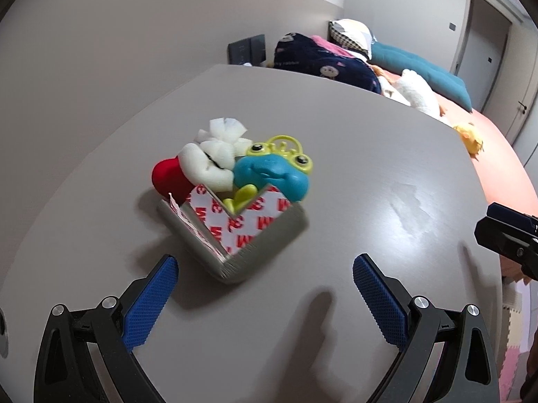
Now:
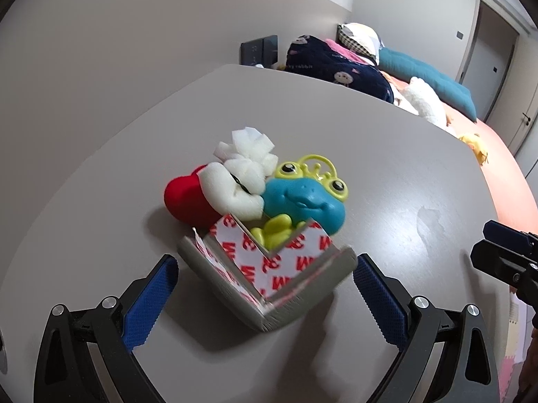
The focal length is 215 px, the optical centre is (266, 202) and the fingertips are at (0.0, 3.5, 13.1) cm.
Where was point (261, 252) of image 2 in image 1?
[227, 214]
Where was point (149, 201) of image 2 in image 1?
[140, 185]
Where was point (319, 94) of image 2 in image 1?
[305, 89]
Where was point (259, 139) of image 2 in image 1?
[233, 125]
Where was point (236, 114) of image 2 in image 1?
[224, 110]
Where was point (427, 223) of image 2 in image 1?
[411, 209]
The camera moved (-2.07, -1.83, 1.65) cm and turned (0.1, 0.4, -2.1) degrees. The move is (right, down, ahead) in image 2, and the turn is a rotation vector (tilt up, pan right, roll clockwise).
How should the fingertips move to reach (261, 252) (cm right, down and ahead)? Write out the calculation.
Match in image 1: (227, 214)
Lens distortion: small
Corrected for the turn = (227, 214) rotated by (-0.1, -0.4, 2.1) degrees = (225, 213)
Disparity in y = 213 - 252 = -39 px
Pixels from centre = 213 - 202 = 11 px
Depth = (focal length × move down - pixels from centre × move ahead) / disparity = (215 × (-1.83) - 11 × 1.65) / (-39) = (-393.45 - 18.15) / (-39) = -411.6 / (-39) = 10.6 cm
Right of the camera = (x - centre x) × depth / focal length = (261 - 266) × 10.6 / 215 = -0.2 cm
Down from the camera = (y - centre y) × depth / focal length = (252 - 202) × 10.6 / 215 = 2.5 cm
Offset = (right, down, depth) - fingertips = (-0.2, 2.5, 10.6) - (0.0, 3.5, 13.1) = (-0.2, -1.0, -2.5) cm
If I closed now, would that point be between the fingertips? maybe
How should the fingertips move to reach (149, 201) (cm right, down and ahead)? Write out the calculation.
Match in image 1: (140, 185)
Lens distortion: too large to triangulate
Depth by eye ≈ 15.1 cm
Right of the camera ≈ -9.3 cm
Down from the camera ≈ 0.0 cm
Offset = (right, down, depth) - fingertips = (-9.3, 0.0, 15.1) - (0.0, 3.5, 13.1) = (-9.3, -3.5, 2.0) cm
If I closed now, would that point be between the fingertips? no
